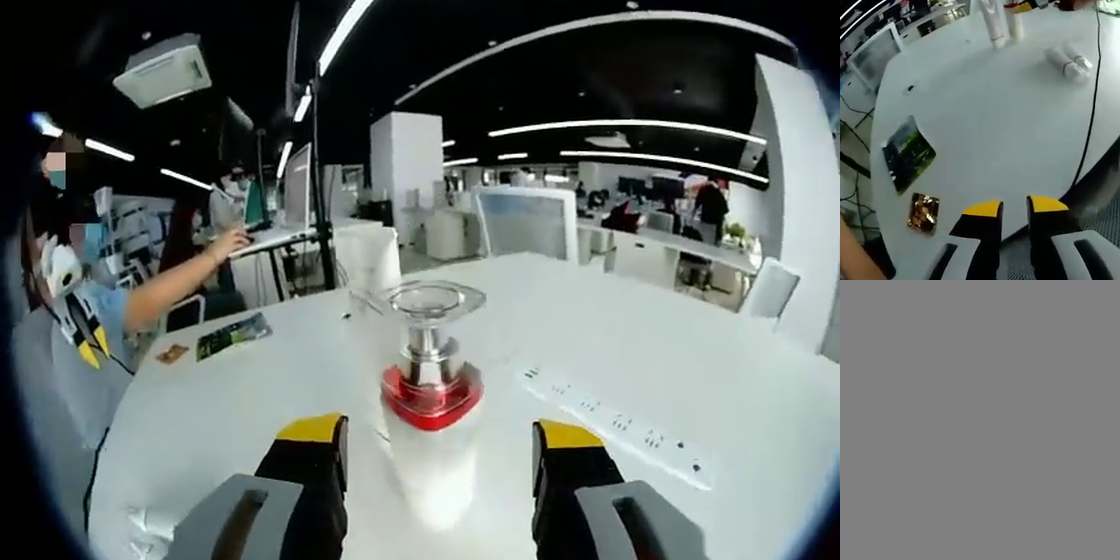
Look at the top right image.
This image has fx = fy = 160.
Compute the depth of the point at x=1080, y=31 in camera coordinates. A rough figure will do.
About 363 millimeters
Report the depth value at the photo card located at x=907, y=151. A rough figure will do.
About 299 millimeters
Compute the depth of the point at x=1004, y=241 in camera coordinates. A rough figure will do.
About 168 millimeters
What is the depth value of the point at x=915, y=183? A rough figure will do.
About 256 millimeters
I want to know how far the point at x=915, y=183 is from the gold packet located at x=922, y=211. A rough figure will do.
About 53 millimeters
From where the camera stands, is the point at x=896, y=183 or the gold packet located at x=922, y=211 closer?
The gold packet located at x=922, y=211
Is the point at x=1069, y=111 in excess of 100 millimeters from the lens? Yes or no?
Yes
